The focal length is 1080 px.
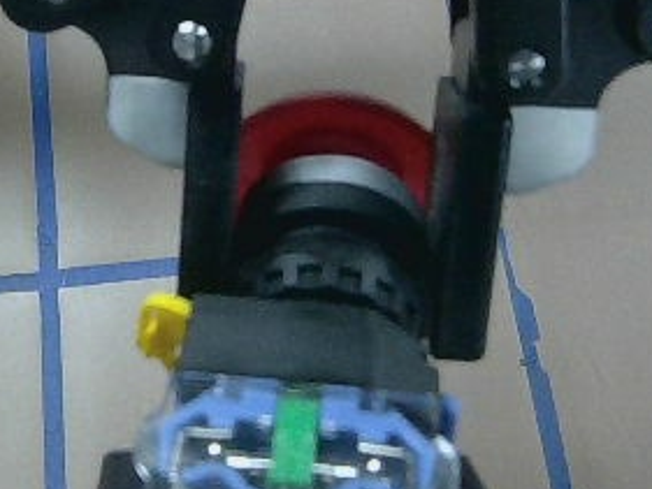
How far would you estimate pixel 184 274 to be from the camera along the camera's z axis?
160mm

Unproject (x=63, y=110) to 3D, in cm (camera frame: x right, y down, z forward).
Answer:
(-14.6, -7.5, 58.9)

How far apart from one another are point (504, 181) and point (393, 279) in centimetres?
2.1

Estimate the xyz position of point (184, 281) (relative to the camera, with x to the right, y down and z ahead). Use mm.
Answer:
(-21, 6, 160)

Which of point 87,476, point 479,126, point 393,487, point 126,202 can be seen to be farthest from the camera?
point 126,202

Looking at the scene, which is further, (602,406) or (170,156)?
(602,406)

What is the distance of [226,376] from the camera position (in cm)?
13.7

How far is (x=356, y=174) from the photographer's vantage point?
162 millimetres

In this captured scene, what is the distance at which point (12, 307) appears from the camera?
55.4 cm

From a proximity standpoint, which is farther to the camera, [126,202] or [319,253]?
[126,202]

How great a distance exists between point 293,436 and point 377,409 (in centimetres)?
1.1

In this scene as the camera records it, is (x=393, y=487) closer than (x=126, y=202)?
Yes

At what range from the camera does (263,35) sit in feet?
2.001

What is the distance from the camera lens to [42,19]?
14.2cm

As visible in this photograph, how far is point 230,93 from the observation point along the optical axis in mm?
148

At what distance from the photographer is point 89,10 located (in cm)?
14.2

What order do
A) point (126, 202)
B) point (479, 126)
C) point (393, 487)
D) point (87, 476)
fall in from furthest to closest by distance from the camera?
point (126, 202)
point (87, 476)
point (479, 126)
point (393, 487)

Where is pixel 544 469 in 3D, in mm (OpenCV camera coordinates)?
(103, 107, 545)

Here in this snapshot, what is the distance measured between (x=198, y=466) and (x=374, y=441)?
0.021 metres

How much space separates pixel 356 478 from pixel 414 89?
1.609 feet

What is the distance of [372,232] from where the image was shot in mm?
158

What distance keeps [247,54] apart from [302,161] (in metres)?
0.454

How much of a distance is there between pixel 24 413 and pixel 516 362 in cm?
24.7
